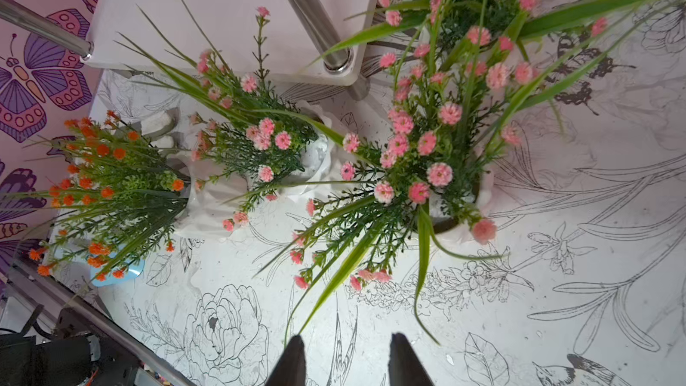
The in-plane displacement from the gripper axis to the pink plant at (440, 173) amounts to 44 mm to the right and 32 mm up.
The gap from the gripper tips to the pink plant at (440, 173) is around 83 mm.
